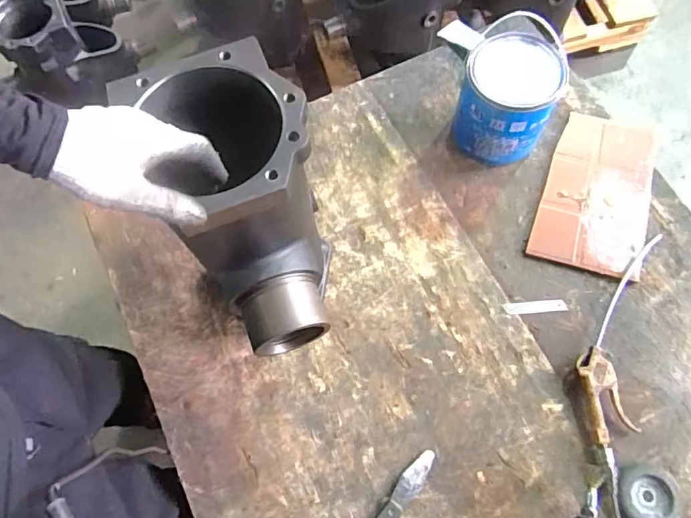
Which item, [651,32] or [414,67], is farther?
[651,32]

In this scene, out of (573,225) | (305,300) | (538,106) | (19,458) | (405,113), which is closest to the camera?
(19,458)

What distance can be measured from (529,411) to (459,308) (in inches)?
7.43

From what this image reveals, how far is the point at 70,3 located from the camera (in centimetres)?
144.1

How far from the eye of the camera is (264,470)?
2.529 ft

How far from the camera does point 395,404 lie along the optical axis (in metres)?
0.799

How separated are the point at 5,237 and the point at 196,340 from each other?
3.369ft

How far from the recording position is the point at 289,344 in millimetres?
661

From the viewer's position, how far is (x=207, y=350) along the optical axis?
838 mm

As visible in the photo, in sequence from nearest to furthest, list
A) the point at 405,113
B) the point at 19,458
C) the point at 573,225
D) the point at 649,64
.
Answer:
the point at 19,458 < the point at 573,225 < the point at 405,113 < the point at 649,64

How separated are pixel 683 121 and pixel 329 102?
1171 mm

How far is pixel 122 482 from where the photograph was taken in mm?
734

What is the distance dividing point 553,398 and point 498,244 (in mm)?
264

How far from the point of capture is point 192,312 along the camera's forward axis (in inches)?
34.02

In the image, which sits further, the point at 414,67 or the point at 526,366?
the point at 414,67

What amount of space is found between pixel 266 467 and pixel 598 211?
0.687 meters

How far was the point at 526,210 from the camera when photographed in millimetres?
906

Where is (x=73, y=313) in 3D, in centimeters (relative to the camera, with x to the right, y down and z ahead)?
(-76.1, 15.2, 143.9)

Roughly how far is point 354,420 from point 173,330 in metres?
0.331

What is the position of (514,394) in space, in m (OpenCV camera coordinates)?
(0.263, 0.211, 0.799)

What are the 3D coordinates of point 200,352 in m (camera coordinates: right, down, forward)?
(-0.236, 0.153, 0.837)

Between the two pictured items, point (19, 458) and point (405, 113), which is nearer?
point (19, 458)

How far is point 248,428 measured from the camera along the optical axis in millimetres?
793
